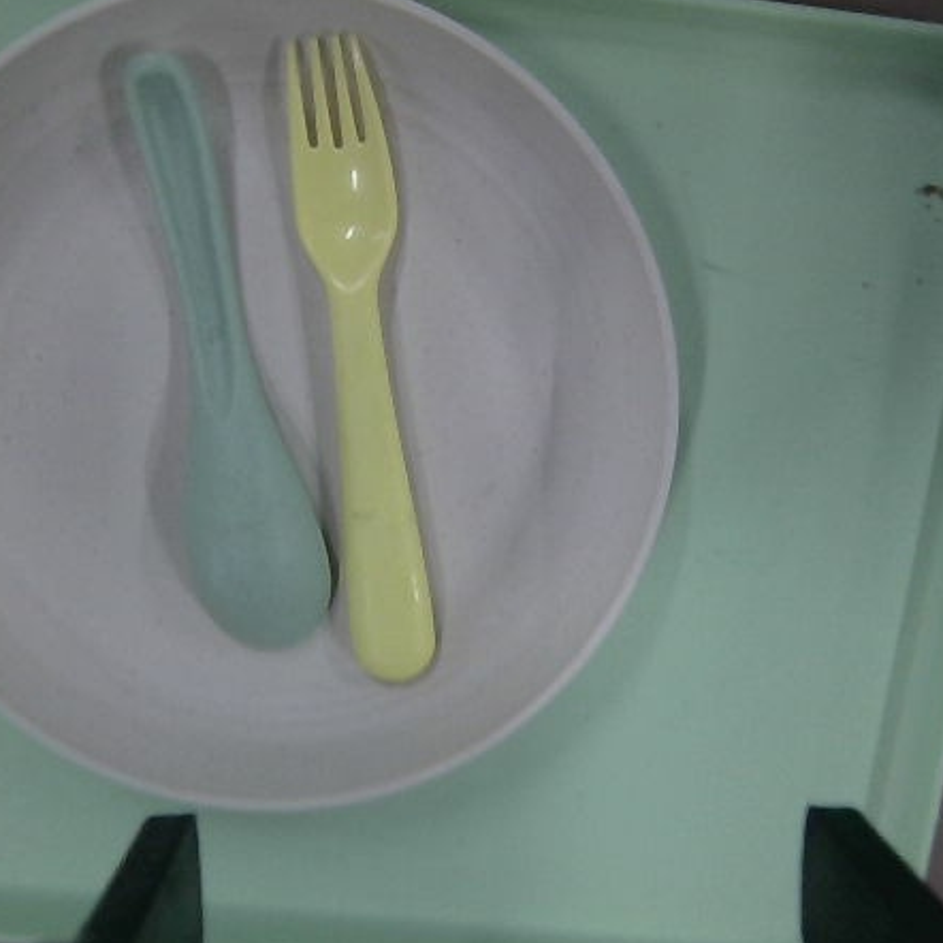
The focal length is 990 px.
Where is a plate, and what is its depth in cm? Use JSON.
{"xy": [18, 391], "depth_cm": 25.5}
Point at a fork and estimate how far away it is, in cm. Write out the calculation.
Pixel: (340, 152)
Endpoints: (331, 35), (387, 681)
Apparent size = sqrt((387 - 331)**2 + (681 - 35)**2) = 648 px
Actual size ~ 16.3 cm
Depth = focal length * actual size / apparent size = 990 * 16.3 / 648 = 24.9 cm
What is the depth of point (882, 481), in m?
0.27
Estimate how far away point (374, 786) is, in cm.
25.5
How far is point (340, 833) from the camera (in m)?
0.28
